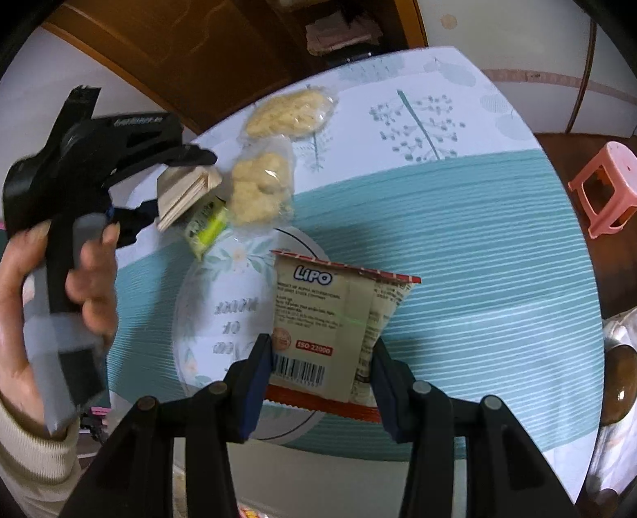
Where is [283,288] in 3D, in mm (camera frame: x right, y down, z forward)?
(-15, 13, 107)

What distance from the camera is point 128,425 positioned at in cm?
4.7

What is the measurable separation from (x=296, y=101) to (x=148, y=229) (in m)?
0.298

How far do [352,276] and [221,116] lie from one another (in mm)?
1637

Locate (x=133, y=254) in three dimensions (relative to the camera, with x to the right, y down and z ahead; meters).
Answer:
(-0.315, -0.013, 0.343)

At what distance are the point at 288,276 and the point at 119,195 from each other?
1216mm

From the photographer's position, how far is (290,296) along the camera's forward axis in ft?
0.350

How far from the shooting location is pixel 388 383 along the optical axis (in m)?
0.078

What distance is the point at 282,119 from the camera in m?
0.226

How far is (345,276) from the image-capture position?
0.105 m

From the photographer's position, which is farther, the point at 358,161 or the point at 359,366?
the point at 358,161

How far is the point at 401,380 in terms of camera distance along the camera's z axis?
79 millimetres

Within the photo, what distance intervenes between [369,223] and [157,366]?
0.293 meters

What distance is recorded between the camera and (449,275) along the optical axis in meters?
0.148

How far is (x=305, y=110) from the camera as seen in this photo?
8.63 inches

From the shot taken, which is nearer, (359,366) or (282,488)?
(359,366)

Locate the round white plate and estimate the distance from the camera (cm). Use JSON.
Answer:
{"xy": [223, 303], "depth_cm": 22.0}

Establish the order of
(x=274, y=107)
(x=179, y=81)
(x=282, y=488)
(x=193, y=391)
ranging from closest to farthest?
1. (x=282, y=488)
2. (x=193, y=391)
3. (x=274, y=107)
4. (x=179, y=81)
